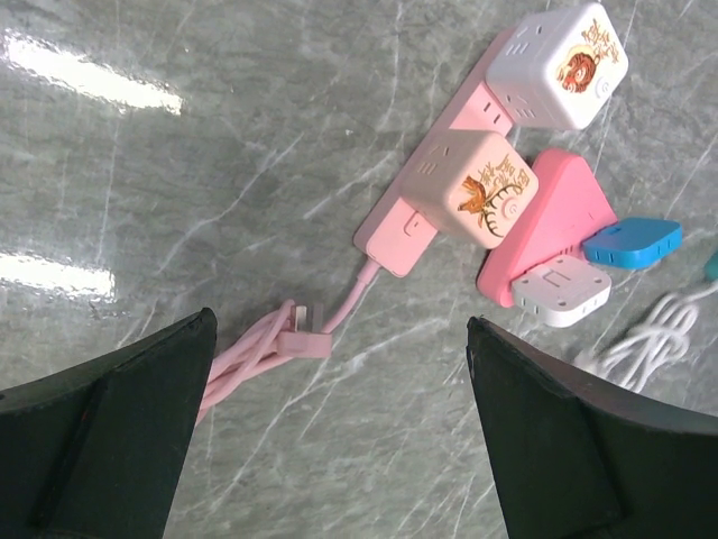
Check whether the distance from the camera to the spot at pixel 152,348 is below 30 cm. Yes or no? Yes.
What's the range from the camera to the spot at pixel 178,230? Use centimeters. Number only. 27.9
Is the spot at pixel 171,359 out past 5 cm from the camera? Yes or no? Yes.
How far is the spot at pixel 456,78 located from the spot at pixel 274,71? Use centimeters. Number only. 13.9
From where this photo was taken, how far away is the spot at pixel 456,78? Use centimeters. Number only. 32.9
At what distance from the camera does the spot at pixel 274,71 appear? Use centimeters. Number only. 27.5
